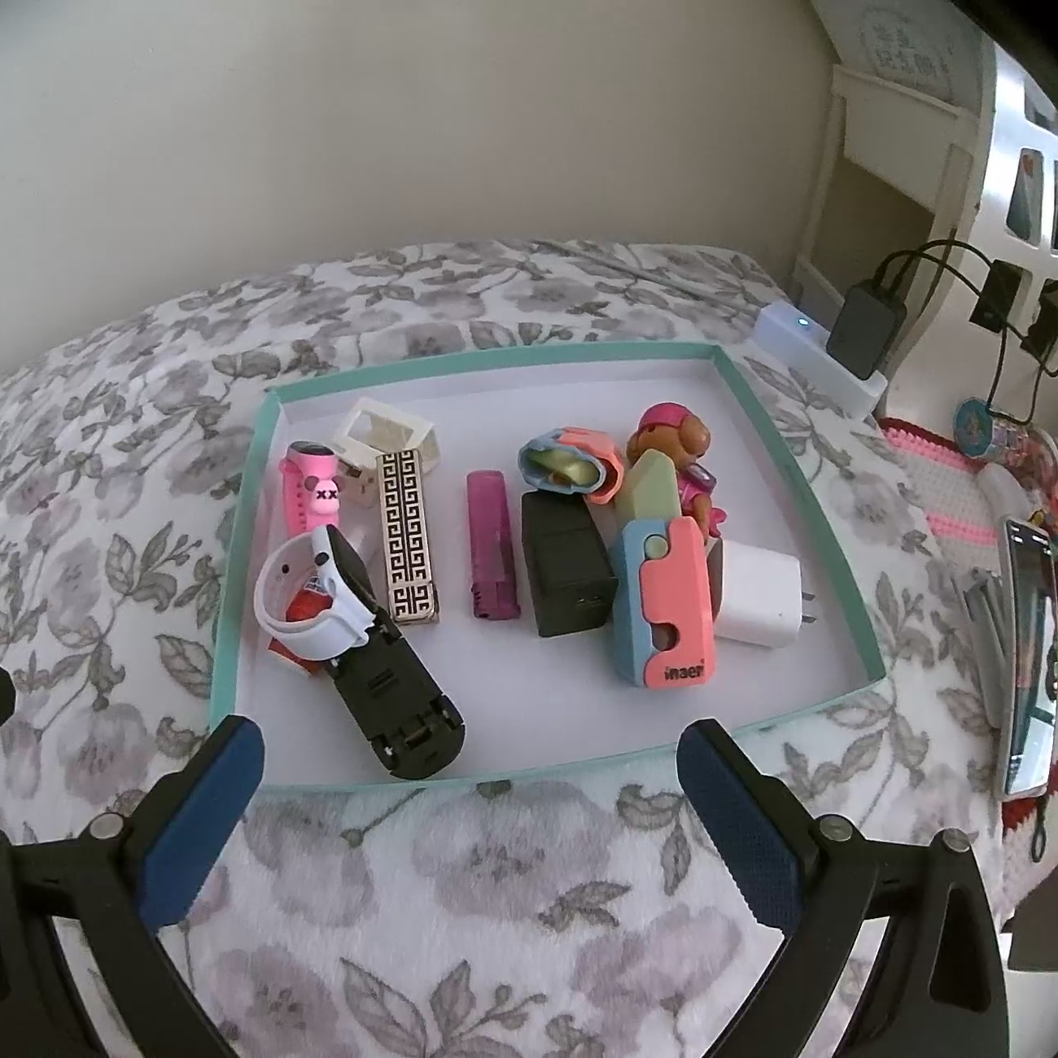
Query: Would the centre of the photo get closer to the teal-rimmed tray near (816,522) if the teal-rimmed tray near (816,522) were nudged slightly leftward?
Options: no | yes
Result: yes
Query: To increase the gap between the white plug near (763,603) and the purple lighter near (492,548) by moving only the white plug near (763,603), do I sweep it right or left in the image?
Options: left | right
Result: right
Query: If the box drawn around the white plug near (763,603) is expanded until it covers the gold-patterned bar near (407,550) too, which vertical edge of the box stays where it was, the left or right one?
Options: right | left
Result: right
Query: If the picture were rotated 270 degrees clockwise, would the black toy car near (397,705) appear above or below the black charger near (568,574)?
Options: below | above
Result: below
